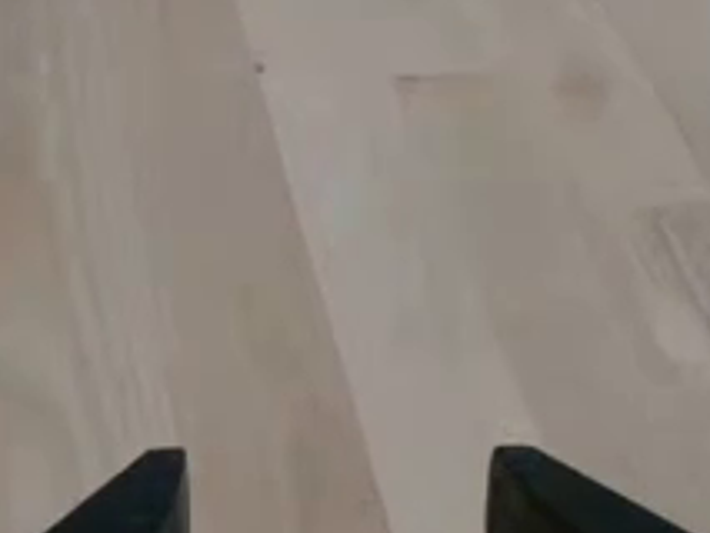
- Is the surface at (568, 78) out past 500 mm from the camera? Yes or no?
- No
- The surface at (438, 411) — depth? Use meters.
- 0.272 m
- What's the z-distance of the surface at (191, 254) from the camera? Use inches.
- 11.3 in
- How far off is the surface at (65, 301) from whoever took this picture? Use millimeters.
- 269 mm
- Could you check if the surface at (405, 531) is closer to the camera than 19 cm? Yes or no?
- No
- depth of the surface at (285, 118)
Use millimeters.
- 330 mm
